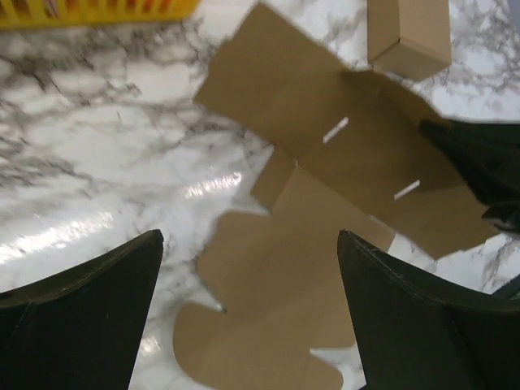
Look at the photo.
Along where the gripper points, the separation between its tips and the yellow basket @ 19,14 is 6.9 in.
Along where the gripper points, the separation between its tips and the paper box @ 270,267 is 2.6 in.
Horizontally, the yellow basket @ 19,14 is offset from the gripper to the left.
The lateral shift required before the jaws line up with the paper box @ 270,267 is 0.6 in to the right.
